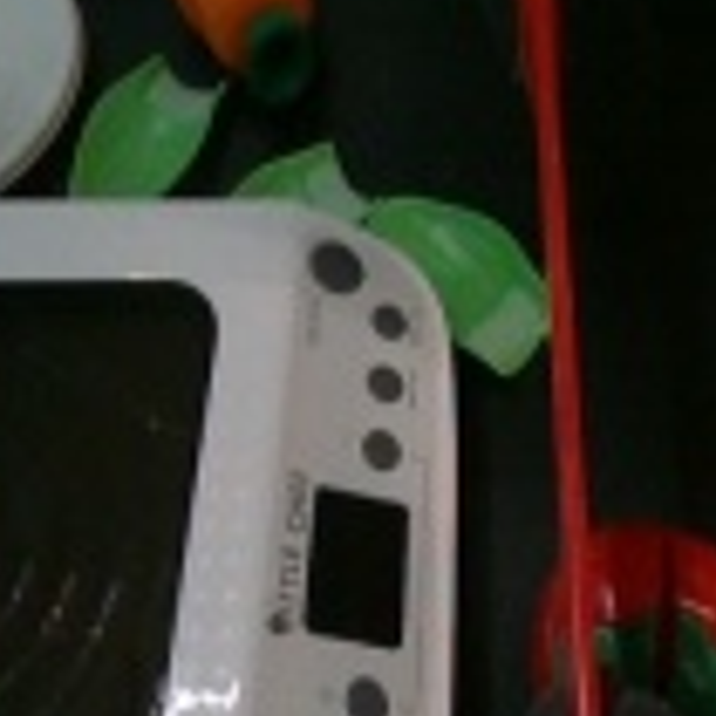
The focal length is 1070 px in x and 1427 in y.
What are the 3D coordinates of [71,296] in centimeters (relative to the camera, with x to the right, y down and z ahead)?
(-6.1, -0.9, 25.2)

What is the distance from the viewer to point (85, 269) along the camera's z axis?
0.26 metres

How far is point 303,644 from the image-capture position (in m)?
0.20

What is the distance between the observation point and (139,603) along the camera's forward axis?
0.688 feet

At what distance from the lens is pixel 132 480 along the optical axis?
225 millimetres

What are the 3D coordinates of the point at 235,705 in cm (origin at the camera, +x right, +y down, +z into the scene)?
(-2.2, 4.7, 19.4)

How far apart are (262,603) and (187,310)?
0.06 meters

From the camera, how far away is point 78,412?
0.24 metres

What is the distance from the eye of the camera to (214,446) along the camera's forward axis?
22.3cm

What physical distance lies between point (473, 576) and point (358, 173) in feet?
0.32

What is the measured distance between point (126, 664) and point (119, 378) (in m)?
0.05

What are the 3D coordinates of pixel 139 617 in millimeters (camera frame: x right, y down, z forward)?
(-40, 37, 208)

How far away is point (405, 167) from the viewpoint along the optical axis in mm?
296

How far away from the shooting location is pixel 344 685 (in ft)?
0.66

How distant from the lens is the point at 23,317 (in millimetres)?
251
